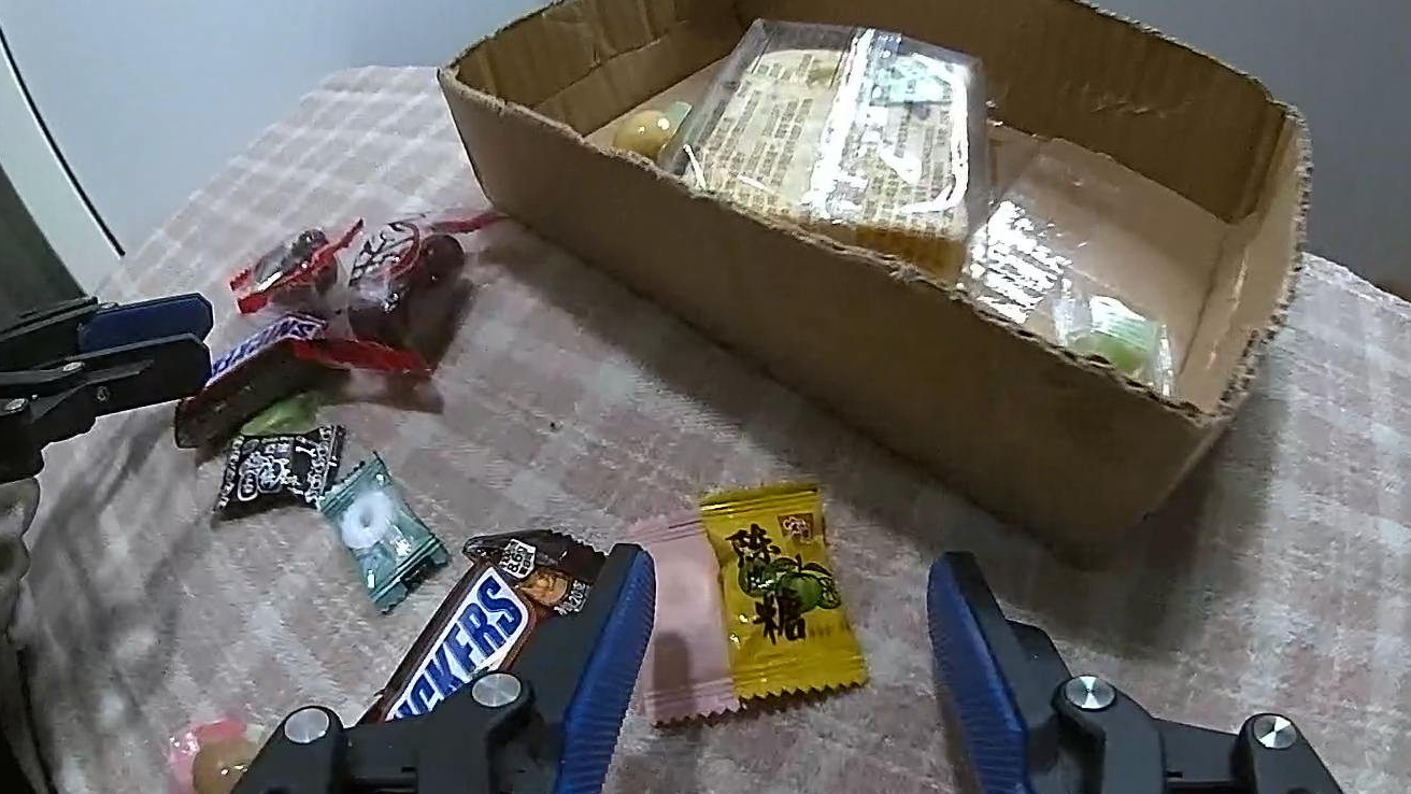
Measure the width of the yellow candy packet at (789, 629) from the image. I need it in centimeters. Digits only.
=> 2.5
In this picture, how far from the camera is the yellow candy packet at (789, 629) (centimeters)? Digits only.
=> 13.5
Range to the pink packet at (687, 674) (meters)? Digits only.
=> 0.132
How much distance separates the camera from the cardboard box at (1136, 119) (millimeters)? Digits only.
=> 208
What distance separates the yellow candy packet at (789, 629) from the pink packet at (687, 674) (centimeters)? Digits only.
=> 2.4
